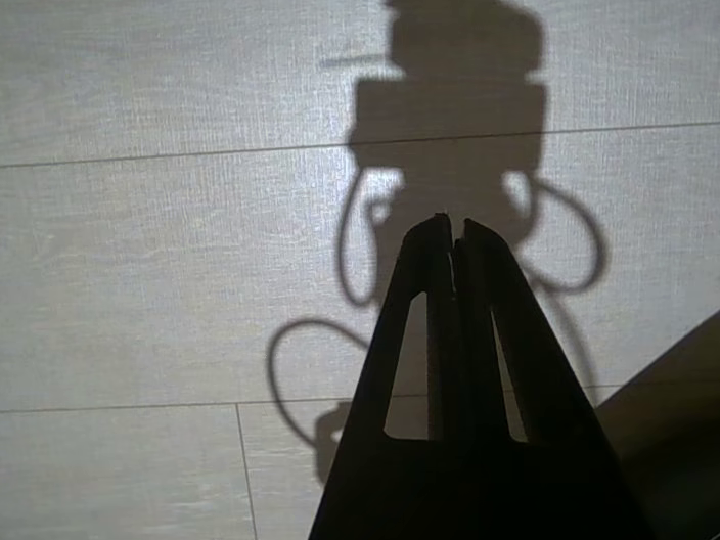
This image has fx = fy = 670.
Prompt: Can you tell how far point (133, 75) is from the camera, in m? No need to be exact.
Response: Roughly 0.48 m.

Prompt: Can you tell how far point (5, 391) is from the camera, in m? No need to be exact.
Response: Roughly 0.56 m.

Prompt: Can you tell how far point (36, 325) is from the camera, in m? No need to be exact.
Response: Roughly 0.54 m.

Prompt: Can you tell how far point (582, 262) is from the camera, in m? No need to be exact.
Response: Roughly 0.49 m.

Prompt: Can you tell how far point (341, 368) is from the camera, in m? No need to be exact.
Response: Roughly 0.52 m.

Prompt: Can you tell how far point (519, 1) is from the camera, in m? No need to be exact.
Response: Roughly 0.44 m.

